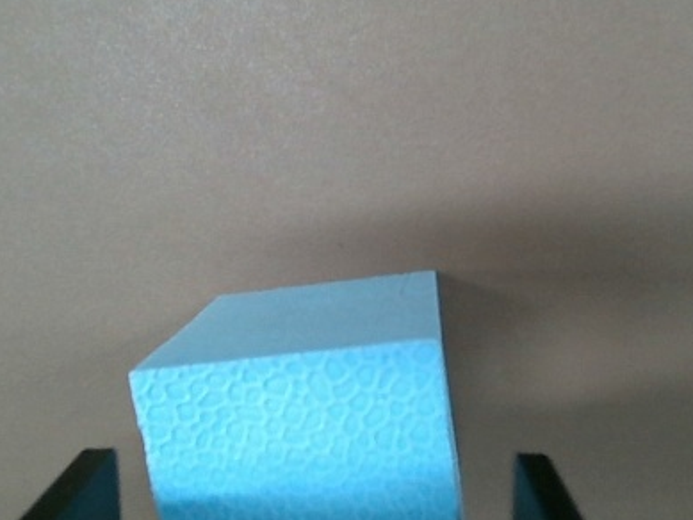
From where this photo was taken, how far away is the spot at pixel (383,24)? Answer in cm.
17.6
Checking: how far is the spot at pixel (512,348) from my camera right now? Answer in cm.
18.7
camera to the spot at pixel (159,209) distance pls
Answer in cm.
19.1
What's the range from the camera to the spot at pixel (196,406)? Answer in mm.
129
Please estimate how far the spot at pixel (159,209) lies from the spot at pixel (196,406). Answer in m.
0.078
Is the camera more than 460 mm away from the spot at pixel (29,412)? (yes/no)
no
